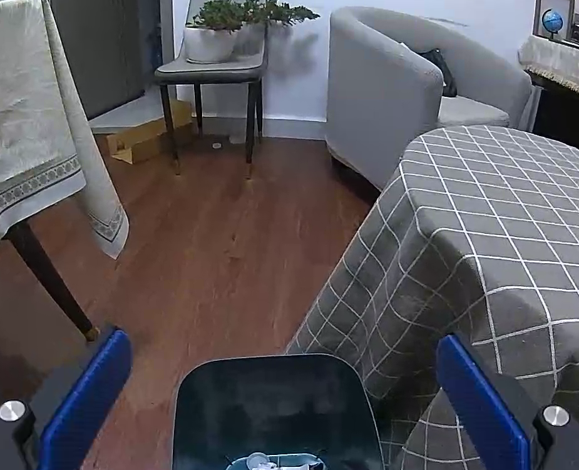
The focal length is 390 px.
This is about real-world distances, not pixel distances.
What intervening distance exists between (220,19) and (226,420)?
1.267 m

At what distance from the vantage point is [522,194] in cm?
34.6

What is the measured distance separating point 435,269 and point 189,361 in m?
0.631

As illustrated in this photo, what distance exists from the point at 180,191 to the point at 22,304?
721 millimetres

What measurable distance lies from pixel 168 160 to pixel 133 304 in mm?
892

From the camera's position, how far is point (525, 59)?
1.472 metres

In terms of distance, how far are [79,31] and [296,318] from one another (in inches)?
86.83

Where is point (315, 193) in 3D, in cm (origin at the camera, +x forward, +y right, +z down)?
(141.4, 9.7, -15.3)

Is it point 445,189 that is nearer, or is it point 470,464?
point 470,464

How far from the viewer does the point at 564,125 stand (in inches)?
55.83

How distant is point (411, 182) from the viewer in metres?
0.352

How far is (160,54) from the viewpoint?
2.670 meters

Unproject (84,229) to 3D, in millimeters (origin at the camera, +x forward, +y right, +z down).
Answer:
(1165, -687, -14)

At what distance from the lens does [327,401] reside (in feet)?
1.664

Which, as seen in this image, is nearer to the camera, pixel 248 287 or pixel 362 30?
pixel 248 287

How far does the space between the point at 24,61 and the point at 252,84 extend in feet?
3.435

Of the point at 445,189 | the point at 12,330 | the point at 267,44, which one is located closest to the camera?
the point at 445,189

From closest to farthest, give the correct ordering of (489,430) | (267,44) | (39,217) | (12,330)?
(489,430), (12,330), (39,217), (267,44)

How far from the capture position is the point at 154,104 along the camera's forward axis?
8.004 feet

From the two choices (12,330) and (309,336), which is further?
(12,330)

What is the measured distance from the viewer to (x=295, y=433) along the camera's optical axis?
1.894ft

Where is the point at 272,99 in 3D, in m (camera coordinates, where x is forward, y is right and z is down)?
(1.792, -0.081, -0.662)

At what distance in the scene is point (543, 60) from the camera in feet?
4.385
